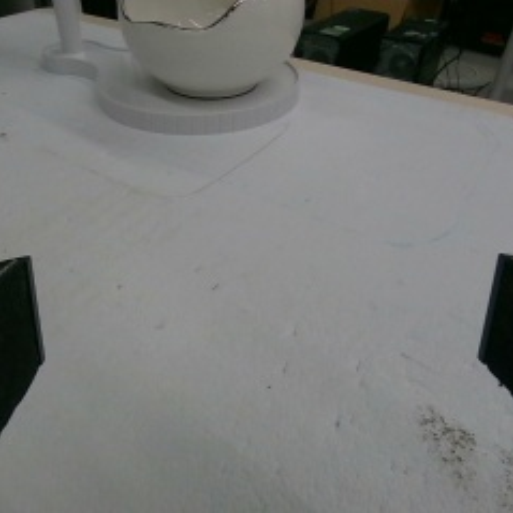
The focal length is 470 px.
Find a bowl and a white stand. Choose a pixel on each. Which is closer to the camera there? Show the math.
Bowl: pixel (209, 44), depth ~ 29.8 cm
White stand: pixel (138, 101), depth ~ 35.0 cm
Depths: 29.8 < 35.0
Closer: bowl
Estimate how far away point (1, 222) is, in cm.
25.9
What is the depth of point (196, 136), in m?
0.33
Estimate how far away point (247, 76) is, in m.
0.32
